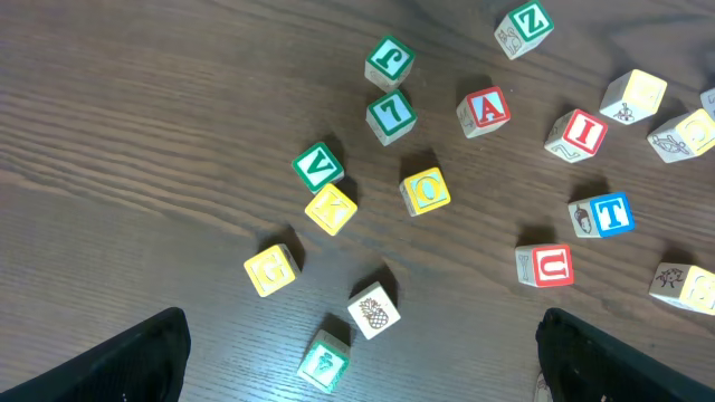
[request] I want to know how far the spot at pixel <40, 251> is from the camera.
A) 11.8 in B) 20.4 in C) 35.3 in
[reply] A
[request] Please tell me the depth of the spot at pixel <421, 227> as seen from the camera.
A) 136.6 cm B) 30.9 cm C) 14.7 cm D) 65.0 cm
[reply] B
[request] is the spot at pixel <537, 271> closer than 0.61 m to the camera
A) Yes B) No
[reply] A
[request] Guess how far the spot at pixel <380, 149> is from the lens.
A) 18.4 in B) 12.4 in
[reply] B
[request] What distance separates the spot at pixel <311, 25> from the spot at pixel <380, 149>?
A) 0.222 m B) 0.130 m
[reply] B
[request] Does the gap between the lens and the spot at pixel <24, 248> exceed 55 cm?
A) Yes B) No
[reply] B
